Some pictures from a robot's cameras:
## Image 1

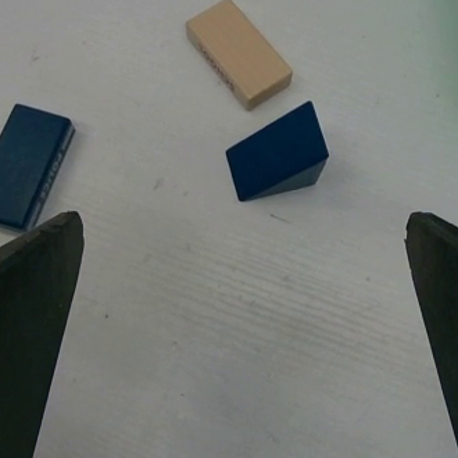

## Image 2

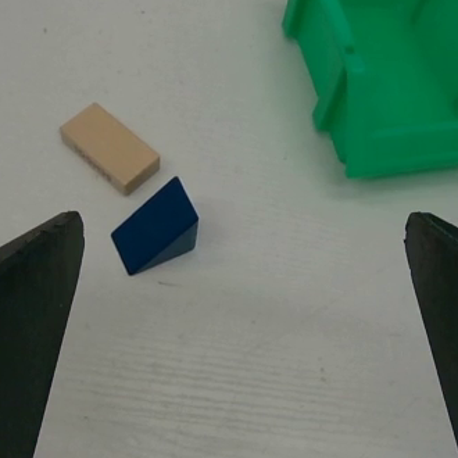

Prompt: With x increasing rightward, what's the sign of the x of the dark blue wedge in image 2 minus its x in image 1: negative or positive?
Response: negative

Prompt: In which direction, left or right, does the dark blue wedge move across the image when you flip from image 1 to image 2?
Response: left

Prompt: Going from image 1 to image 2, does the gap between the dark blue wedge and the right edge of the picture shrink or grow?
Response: grow

